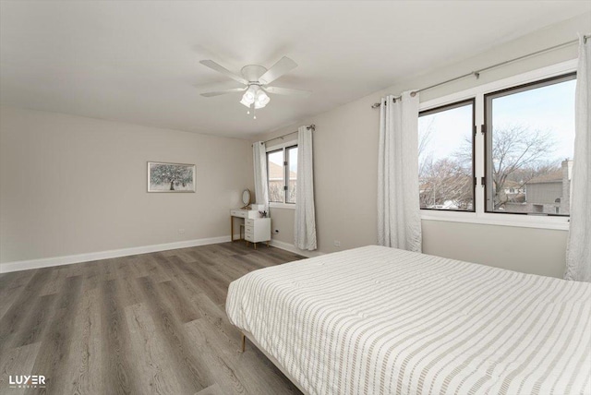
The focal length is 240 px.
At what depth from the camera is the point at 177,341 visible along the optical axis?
6.30ft

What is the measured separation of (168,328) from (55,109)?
401cm

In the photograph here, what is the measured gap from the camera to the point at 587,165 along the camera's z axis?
1782 millimetres

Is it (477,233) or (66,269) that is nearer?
(477,233)

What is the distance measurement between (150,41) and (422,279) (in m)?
2.92

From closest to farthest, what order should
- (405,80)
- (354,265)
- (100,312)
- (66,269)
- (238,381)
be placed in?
(238,381) → (354,265) → (100,312) → (405,80) → (66,269)

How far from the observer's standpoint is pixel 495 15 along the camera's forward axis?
1886 mm

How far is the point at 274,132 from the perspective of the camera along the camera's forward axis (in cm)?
522

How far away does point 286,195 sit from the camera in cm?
514

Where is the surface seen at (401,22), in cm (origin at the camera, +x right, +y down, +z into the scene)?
(86, -143, 196)

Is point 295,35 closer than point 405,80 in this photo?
Yes

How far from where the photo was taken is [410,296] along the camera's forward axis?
1.32 meters

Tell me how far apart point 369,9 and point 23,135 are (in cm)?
516

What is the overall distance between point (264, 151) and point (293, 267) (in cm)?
399

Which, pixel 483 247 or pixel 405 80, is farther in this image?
pixel 405 80

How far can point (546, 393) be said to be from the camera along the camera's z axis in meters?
0.67

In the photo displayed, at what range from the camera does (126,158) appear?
178 inches

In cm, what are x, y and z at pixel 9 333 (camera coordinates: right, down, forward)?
(-239, 114, 201)

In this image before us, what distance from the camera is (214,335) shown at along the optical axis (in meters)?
2.00

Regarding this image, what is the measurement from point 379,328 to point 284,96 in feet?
10.4

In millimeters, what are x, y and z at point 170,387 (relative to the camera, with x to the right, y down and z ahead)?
(-770, 1168, 1477)

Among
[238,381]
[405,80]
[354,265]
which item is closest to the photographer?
[238,381]

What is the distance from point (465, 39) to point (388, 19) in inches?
33.2
